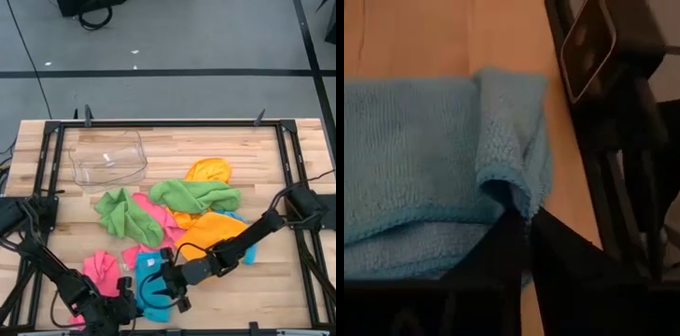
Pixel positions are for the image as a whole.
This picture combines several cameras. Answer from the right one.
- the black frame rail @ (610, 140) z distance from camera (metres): 0.155
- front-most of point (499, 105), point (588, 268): point (588, 268)
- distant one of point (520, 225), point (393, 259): point (393, 259)
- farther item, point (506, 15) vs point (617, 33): point (506, 15)
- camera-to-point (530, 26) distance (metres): 0.210
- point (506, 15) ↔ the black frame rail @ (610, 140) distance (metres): 0.121
